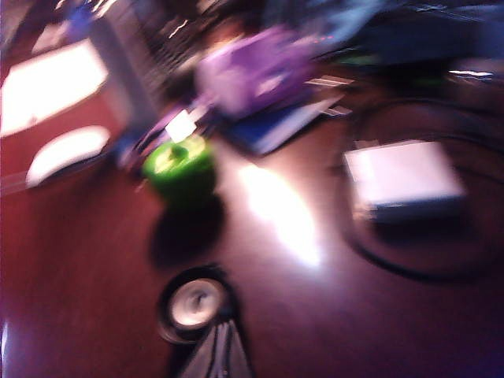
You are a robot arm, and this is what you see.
With scissors working up from the picture's bottom, which of the cap at pixel [194, 306] or the apple at pixel [179, 166] do they reach first?

The cap.

If you spun the picture half a turn, which of the cap at pixel [194, 306] or the apple at pixel [179, 166] would sit lower in the frame?

The apple.

